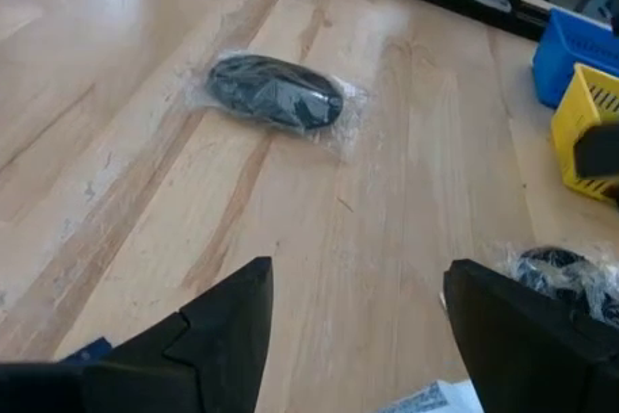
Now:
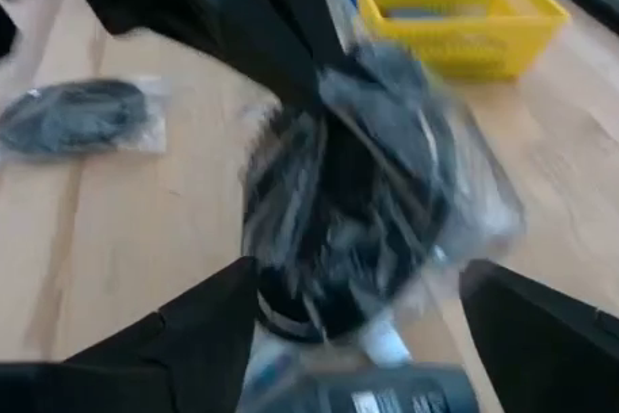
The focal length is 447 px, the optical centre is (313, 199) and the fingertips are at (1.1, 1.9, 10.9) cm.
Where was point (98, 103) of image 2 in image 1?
[307, 91]
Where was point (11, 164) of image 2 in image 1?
[212, 111]
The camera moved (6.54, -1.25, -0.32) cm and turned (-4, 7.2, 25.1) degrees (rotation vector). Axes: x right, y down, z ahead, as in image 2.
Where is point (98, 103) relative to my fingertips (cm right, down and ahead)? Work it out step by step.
Same point in image 1: (307, 91)
Lens distortion: small
Corrected for the turn = (307, 91) rotated by (4, -7.2, -25.1) degrees = (198, 82)
Parallax in x = 198 - 98 = 100 px
Pixels from centre = 198 - 313 = -115 px
Depth = (focal length * move right - pixels from centre * move ahead) / parallax = (447 * 6.54 - (-115) * (-0.32)) / 100 = (2923.38 - 36.8) / 100 = 2886.58 / 100 = 28.9 cm
Right of the camera = (x - centre x) * depth / focal length = (98 - 313) * 28.9 / 447 = -13.9 cm
Down from the camera = (y - centre y) * depth / focal length = (103 - 199) * 28.9 / 447 = -6.2 cm
From the fingertips = (right, down, depth) - fingertips = (-13.9, -6.2, 28.9) - (1.1, 1.9, 10.9) = (-15.0, -8.1, 18.0) cm
Would the fingertips close on that exact spot? no
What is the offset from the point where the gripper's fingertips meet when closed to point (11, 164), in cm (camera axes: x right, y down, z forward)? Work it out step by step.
Same point in image 1: (212, 111)
Lens distortion: small
Corrected for the turn = (212, 111) rotated by (4, -7.2, -25.1) degrees = (114, 142)
Parallax in x = 114 - 11 = 103 px
Pixels from centre = 114 - 313 = -199 px
Depth = (focal length * move right - pixels from centre * move ahead) / parallax = (447 * 6.54 - (-199) * (-0.32)) / 103 = (2923.38 - 63.68) / 103 = 2859.7 / 103 = 27.8 cm
Right of the camera ~ -19.0 cm
Down from the camera ~ -2.2 cm
From the fingertips = (right, down, depth) - fingertips = (-19.0, -2.2, 27.8) - (1.1, 1.9, 10.9) = (-20.1, -4.1, 16.9) cm
Would the fingertips close on that exact spot? no
